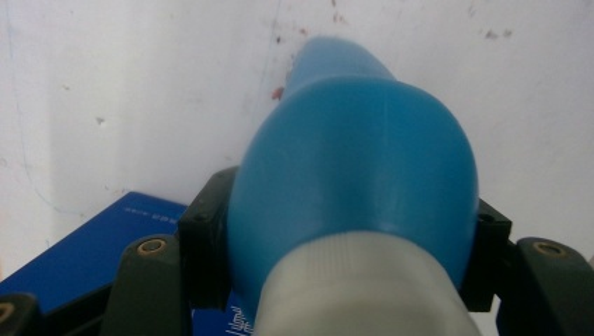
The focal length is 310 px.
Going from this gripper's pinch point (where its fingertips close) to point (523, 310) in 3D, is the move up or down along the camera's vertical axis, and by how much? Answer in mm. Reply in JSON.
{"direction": "down", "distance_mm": 22}

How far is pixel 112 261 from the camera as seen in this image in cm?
18.4

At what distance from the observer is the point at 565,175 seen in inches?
9.02

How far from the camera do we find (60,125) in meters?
0.239

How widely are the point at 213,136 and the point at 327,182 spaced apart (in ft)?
0.603

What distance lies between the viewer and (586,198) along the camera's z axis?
9.27 inches

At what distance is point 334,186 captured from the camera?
6.5 centimetres

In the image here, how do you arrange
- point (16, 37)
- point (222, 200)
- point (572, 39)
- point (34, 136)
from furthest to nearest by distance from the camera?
point (34, 136) → point (16, 37) → point (572, 39) → point (222, 200)

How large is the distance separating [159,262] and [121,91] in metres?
0.206

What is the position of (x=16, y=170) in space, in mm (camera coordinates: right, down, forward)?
(-241, 1, 259)

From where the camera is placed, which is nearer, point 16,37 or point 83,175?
point 16,37

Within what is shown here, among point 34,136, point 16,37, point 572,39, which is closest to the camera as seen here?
point 572,39

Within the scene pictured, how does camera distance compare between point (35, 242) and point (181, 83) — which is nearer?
point (181, 83)

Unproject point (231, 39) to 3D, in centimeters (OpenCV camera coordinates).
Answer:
(-4.4, -8.8, 20.6)

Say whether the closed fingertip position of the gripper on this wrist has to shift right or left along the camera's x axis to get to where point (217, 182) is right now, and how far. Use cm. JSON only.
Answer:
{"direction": "left", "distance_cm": 3.4}

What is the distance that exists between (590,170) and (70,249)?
0.365 m

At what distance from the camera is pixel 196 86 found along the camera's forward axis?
0.720ft

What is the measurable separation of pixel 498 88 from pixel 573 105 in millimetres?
55

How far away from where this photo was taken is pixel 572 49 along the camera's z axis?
197mm

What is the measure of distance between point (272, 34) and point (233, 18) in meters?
0.028

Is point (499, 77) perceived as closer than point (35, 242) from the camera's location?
Yes

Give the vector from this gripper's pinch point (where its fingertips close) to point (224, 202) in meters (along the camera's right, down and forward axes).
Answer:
(-0.029, 0.002, -0.030)

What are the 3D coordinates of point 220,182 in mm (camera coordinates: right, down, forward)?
(-23, 4, 93)

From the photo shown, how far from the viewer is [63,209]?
0.270 metres

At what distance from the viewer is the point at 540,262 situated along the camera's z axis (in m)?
0.064

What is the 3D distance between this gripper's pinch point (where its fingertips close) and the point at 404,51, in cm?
13.8

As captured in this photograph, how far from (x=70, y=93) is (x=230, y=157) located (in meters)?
0.129
